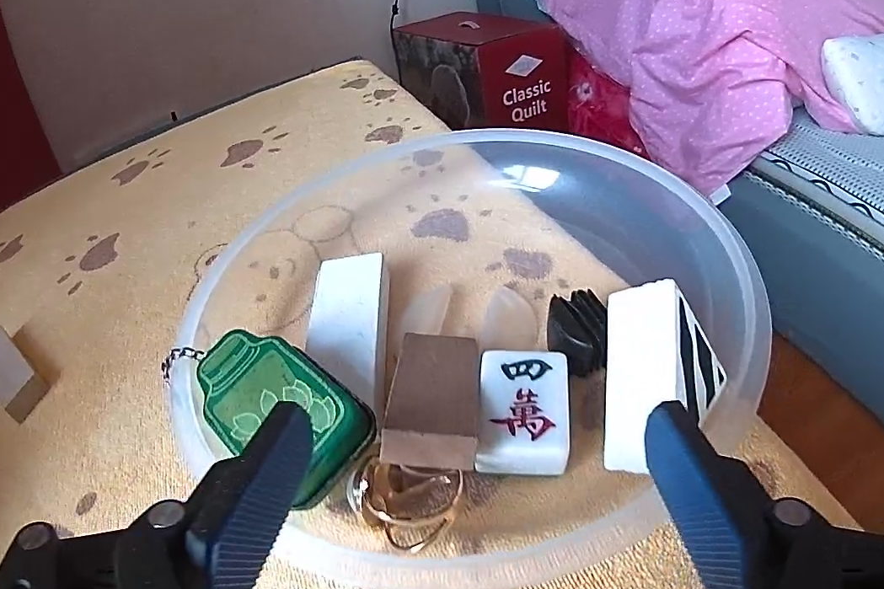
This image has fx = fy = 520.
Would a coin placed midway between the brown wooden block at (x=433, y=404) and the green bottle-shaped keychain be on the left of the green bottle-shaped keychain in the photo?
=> No
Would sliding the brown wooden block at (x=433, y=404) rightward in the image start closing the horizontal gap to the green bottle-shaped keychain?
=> No
